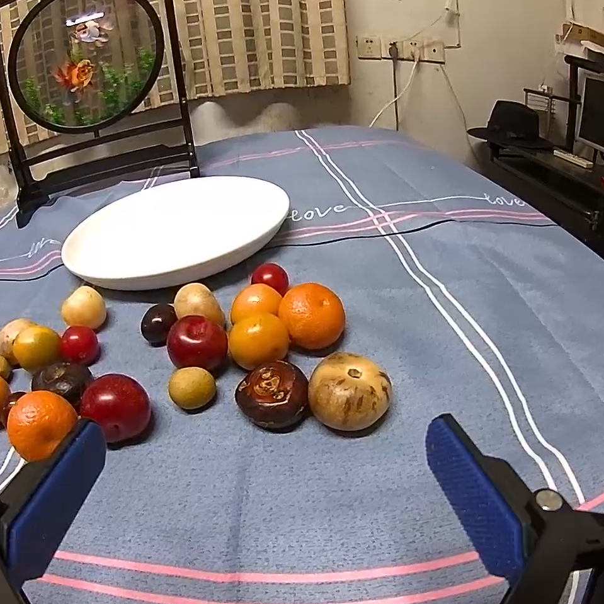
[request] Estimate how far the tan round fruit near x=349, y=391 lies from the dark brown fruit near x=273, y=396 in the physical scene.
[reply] around 4.3 cm
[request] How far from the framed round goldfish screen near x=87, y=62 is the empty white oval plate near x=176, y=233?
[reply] around 42.6 cm
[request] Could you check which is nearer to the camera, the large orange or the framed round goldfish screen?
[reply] the large orange
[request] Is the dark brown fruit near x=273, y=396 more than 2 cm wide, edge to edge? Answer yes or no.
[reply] yes
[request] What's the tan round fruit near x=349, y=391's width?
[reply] around 4.5 cm
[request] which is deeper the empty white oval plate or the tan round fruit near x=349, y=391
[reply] the empty white oval plate
